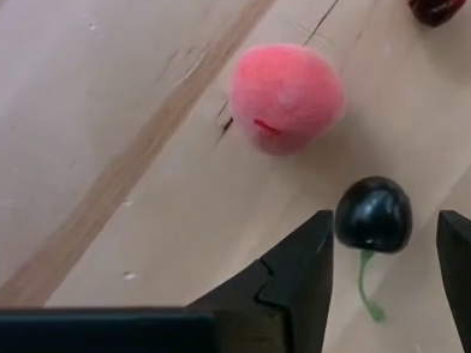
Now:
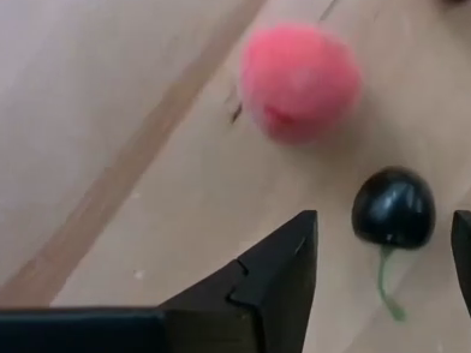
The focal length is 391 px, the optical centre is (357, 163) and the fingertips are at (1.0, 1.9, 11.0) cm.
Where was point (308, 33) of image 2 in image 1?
[295, 54]
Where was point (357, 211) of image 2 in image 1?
[339, 217]
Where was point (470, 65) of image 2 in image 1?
[445, 83]
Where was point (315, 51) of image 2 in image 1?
[301, 70]
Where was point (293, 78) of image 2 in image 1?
[281, 95]
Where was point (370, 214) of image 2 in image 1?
[352, 220]
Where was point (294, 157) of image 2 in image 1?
[281, 167]
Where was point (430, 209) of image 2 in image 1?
[407, 215]
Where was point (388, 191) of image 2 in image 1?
[368, 199]
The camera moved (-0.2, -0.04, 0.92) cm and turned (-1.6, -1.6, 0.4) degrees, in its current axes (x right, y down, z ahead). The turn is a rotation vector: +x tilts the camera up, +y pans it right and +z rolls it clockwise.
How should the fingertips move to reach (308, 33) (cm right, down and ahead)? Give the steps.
Match in image 1: (295, 54)
Lens distortion: small
With the camera's turn undone = (295, 54) rotated by (1.6, 1.6, -0.4) degrees = (305, 43)
Shift in y = 43 - 33 = 10 px
Pixels from centre = 43 - 163 = -120 px
Depth = (focal length · move down - pixels from centre · move ahead) / shift = (391 · (-0.04) - (-120) · 0.92) / 10 = (-15.64 - (-110.4)) / 10 = 94.76 / 10 = 9.5 cm
Right of the camera = (x - centre x) · depth / focal length = (308 - 357) · 9.5 / 391 = -1.2 cm
Down from the camera = (y - centre y) · depth / focal length = (33 - 163) · 9.5 / 391 = -3.2 cm
From the fingertips = (right, down, depth) - fingertips = (-1.2, -3.2, 9.5) - (1.0, 1.9, 11.0) = (-2.2, -5.1, -1.5) cm
Between the fingers? no
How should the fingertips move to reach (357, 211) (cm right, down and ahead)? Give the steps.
Match in image 1: (339, 217)
Lens distortion: small
With the camera's turn undone = (339, 217) rotated by (1.6, 1.6, -0.4) degrees = (350, 206)
Shift in x = 350 - 357 = -7 px, too small to triangulate
Depth by eye ≈ 11.7 cm
Right of the camera = (x - centre x) · depth / focal length = (357 - 357) · 11.7 / 391 = 0.0 cm
Down from the camera = (y - centre y) · depth / focal length = (211 - 163) · 11.7 / 391 = 1.4 cm
From the fingertips = (right, down, depth) - fingertips = (0.0, 1.4, 11.7) - (1.0, 1.9, 11.0) = (-1.0, -0.5, 0.7) cm
Between the fingers? maybe
